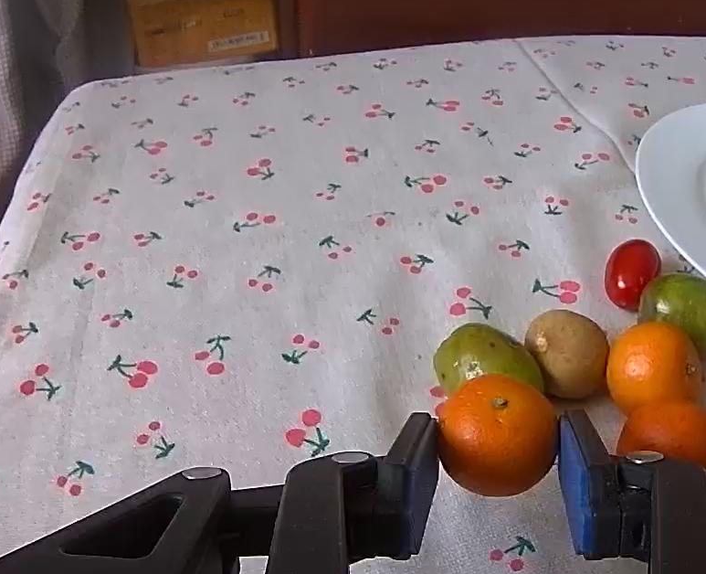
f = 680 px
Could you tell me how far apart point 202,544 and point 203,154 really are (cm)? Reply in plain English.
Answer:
They're about 26.8 centimetres apart.
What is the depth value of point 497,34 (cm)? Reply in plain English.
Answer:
Looks like 43.9 centimetres.
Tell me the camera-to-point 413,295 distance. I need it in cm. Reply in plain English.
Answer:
24.8 centimetres or so.
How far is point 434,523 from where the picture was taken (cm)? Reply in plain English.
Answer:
Depth: 18.0 centimetres.
